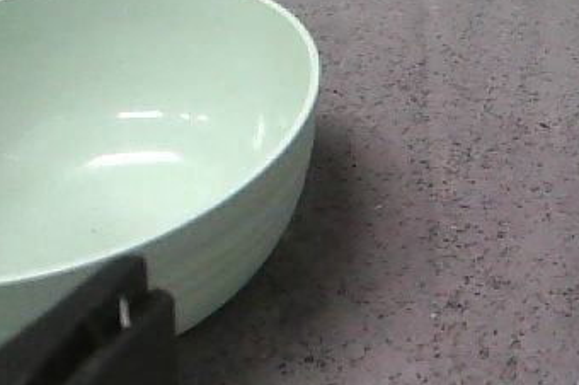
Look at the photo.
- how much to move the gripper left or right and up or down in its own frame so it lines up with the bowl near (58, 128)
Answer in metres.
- 0.170 m left, then 0.096 m down
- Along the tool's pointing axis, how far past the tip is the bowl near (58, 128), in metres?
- 0.278 m
